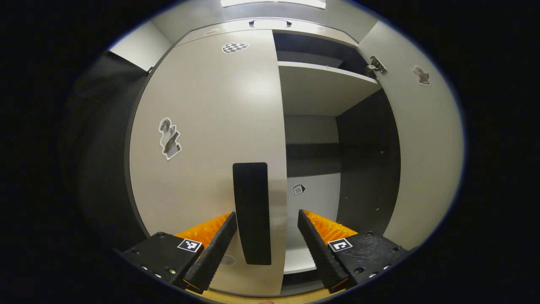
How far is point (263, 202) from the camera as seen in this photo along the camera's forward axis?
0.112 metres

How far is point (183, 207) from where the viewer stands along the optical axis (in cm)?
13.9

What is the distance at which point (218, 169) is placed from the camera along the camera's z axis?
145 millimetres

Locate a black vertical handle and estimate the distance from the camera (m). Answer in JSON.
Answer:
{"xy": [252, 211], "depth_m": 0.112}

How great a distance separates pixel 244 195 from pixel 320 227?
0.078 meters

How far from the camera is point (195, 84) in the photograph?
152mm

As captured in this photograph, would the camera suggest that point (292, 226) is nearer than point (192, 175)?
No

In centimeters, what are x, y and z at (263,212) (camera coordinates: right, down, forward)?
(-0.6, 6.0, 11.2)

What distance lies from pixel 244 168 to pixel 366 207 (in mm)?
371

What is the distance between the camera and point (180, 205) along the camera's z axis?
0.139 meters

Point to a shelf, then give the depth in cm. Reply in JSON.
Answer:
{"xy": [325, 86], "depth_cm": 24.6}

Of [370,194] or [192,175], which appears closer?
[192,175]

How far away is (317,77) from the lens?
211 millimetres

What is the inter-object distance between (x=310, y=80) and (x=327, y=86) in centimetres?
4.8

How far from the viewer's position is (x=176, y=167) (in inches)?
5.60

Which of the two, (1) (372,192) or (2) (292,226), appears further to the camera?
(2) (292,226)

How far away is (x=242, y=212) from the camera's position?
4.39 inches

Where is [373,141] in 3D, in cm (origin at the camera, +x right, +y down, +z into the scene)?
(26.2, -3.5, 26.5)

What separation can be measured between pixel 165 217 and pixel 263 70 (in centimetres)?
28.5
